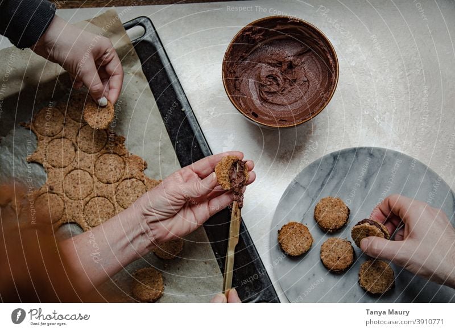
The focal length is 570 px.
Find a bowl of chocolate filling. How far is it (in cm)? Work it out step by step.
Pixel: (280, 71)
Endpoints: (222, 73), (338, 69)
Size in pixels = sqrt((338 - 222)^2 + (73 - 69)^2) = 116 px
Actual size: about 14.7 cm
Depth = focal length * actual size / size in pixels = 570 * 14.7 / 116 = 72.2 cm
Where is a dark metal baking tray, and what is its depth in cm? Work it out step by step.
Pixel: (191, 153)
Endpoints: (135, 19), (260, 301)
Size in pixels = sqrt((260 - 135)^2 + (301 - 19)^2) = 308 px
Actual size: about 40.2 cm
Depth = focal length * actual size / size in pixels = 570 * 40.2 / 308 = 74.4 cm
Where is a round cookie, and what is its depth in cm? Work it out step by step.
Pixel: (368, 230)
Endpoints: (351, 232), (387, 228)
Size in pixels = sqrt((387 - 351)^2 + (232 - 228)^2) = 36 px
Actual size: about 4.3 cm
Depth = focal length * actual size / size in pixels = 570 * 4.3 / 36 = 68.1 cm
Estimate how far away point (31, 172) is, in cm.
74.2
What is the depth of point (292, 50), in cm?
73.1
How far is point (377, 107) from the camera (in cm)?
75.6
